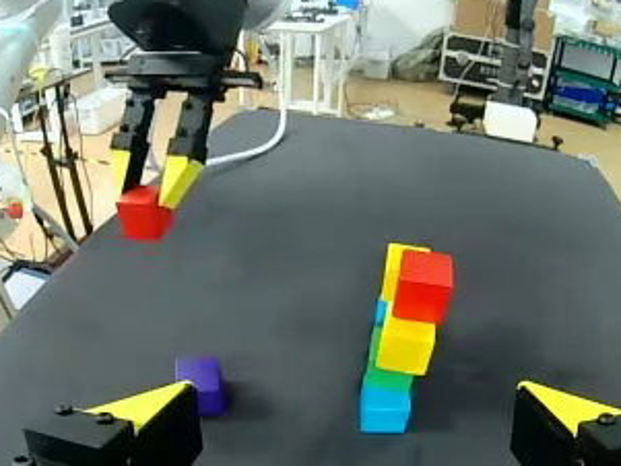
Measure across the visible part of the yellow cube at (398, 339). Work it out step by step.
Physical span ≈ 3.1 cm
Edge pixels: (380, 335), (432, 348)
Apparent span = sqrt((432 - 380)^2 + (348 - 335)^2) = 54 px
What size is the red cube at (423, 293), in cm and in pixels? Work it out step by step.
Physical span ≈ 3.9 cm
Edge pixels: (418, 320), (431, 253)
Apparent span = sqrt((431 - 418)^2 + (320 - 253)^2) = 68 px
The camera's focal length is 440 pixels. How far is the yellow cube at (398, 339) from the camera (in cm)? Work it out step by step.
Depth = focal length * physical span / apparent span = 440 * 3.1 / 54 = 25.3 cm
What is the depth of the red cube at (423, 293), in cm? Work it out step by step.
Depth = focal length * physical span / apparent span = 440 * 3.9 / 68 = 25.2 cm
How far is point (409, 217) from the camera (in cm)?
51.5
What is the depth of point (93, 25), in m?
2.396
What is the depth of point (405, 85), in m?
3.926
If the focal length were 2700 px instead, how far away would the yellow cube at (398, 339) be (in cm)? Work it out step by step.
Depth = focal length * physical span / apparent span = 2700 * 3.1 / 54 = 155.0 cm
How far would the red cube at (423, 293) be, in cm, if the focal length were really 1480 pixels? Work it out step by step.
Depth = focal length * physical span / apparent span = 1480 * 3.9 / 68 = 84.9 cm
